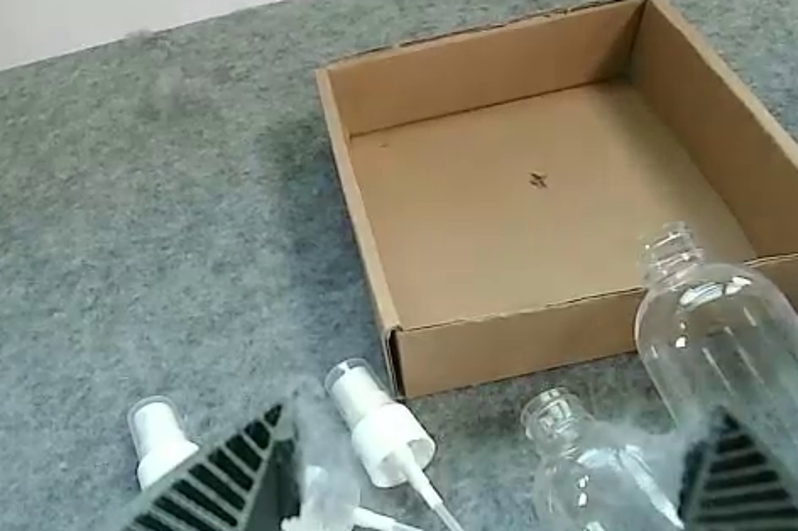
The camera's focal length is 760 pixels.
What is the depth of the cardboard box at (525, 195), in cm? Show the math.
True span ≈ 15.1 cm
Edges: (354, 235), (788, 136)
Span in pixels = sqrt((788 - 354)^2 + (235 - 136)^2) = 445 px
Distance = focal length * true span / span in pixels = 760 * 15.1 / 445 = 25.8 cm
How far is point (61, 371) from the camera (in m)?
0.29
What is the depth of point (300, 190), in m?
0.34
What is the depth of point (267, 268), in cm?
31.4
